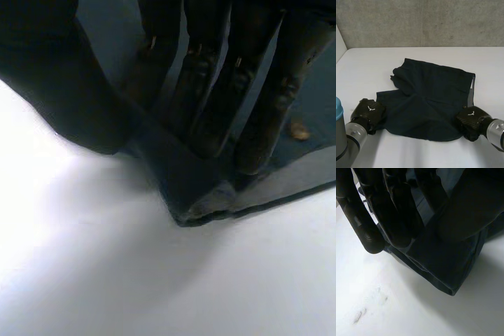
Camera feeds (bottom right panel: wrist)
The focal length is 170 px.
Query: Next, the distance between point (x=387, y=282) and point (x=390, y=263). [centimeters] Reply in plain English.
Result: Point (x=387, y=282) and point (x=390, y=263) sit about 3.3 centimeters from each other.
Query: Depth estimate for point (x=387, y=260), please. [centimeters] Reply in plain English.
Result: The z-distance from the camera to point (x=387, y=260) is 27.1 centimeters.
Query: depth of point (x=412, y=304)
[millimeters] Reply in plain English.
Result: Seen from the camera, point (x=412, y=304) lies at a depth of 193 millimeters.
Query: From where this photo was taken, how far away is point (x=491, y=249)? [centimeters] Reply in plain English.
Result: The distance from the camera to point (x=491, y=249) is 17.4 centimeters.
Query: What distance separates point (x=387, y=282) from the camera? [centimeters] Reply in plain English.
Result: The depth of point (x=387, y=282) is 24.2 centimeters.
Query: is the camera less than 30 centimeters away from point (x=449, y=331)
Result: yes
